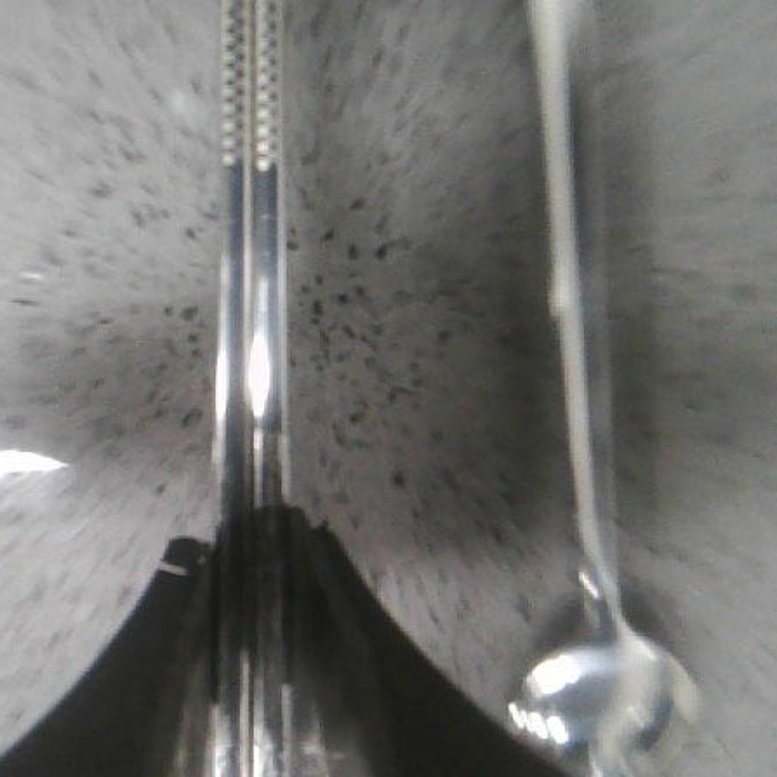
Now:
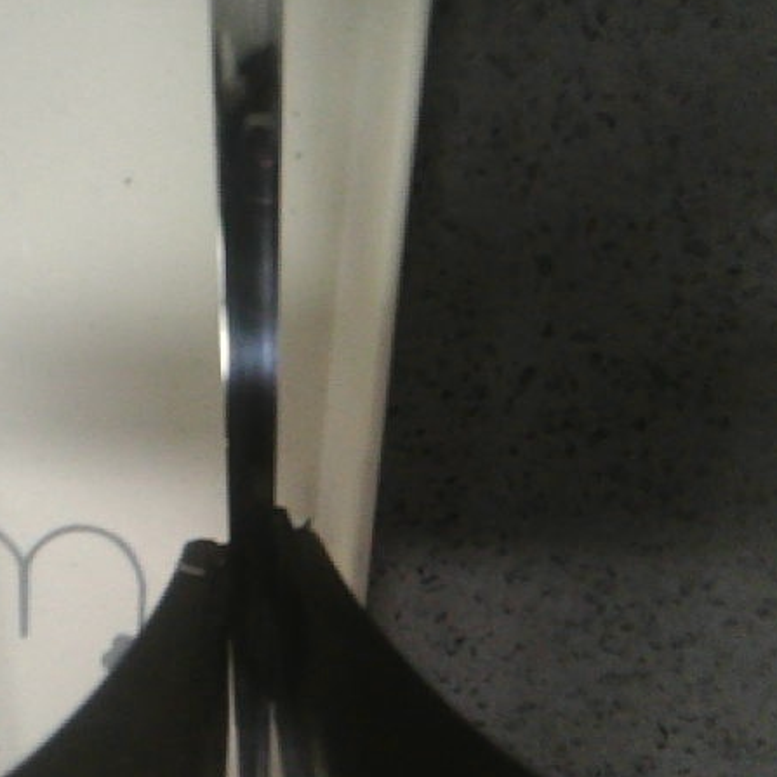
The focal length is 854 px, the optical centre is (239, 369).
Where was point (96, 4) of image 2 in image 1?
out of view
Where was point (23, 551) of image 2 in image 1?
out of view
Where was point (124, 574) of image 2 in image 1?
out of view
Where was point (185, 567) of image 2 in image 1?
on the gripper
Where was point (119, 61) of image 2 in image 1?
out of view
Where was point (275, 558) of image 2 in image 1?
on the gripper
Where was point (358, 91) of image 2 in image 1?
out of view
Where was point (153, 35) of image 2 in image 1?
out of view
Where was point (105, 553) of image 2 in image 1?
out of view
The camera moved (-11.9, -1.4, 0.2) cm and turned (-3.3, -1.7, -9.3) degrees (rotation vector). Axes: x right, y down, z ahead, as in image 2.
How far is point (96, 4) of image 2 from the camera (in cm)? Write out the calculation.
Match in image 1: out of view, so can't triangulate
Depth ≈ 13.6 cm
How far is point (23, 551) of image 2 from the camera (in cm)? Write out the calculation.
Match in image 1: out of view, so can't triangulate
Depth ≈ 15.9 cm
